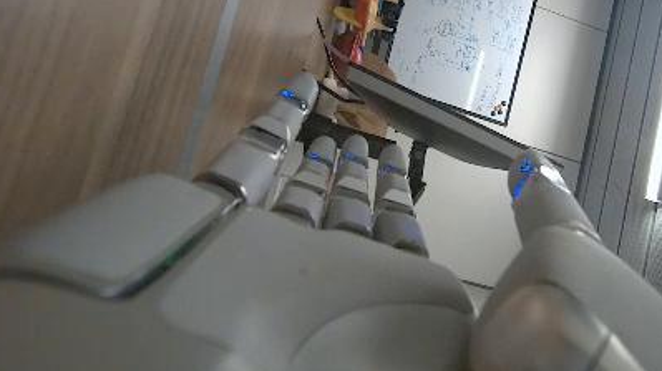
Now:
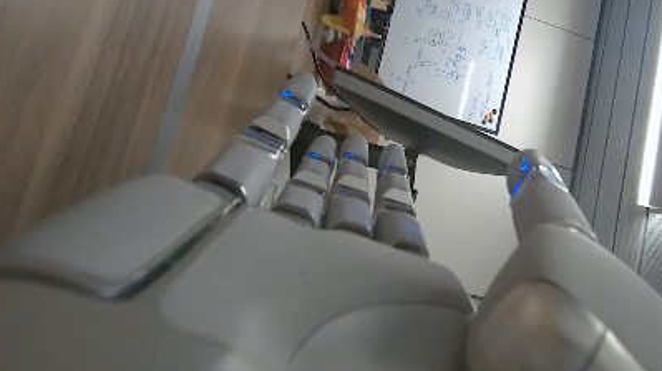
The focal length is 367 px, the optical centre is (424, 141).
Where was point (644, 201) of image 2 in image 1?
[653, 196]
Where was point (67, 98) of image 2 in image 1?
[113, 109]
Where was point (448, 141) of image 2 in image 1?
[455, 135]
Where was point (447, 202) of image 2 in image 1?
[457, 194]
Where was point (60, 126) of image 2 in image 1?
[108, 134]
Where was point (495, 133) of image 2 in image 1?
[504, 125]
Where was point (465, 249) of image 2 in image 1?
[471, 239]
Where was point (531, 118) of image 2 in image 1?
[541, 109]
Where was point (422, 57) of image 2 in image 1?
[432, 47]
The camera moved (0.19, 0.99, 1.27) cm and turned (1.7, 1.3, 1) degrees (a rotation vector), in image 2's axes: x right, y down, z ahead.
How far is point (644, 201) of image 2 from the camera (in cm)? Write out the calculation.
Match in image 1: (653, 196)
Lens distortion: small
Corrected for the turn = (653, 196) rotated by (-1.7, -1.3, -1) degrees = (644, 202)
Disparity in y = 202 - 201 = 1 px, too small to triangulate
Depth ≈ 170.0 cm
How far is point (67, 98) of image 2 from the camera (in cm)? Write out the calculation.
Match in image 1: (113, 109)
Lens distortion: small
Corrected for the turn = (113, 109) rotated by (-1.7, -1.3, -1) degrees = (99, 125)
Disparity in x = 99 - 67 = 32 px
Pixels from centre = 99 - 424 = -325 px
Depth = (focal length * move right - pixels from centre * move ahead) / disparity = (367 * 0.19 - (-325) * 1.27) / 32 = (69.73 - (-412.75)) / 32 = 482.48 / 32 = 15.1 cm
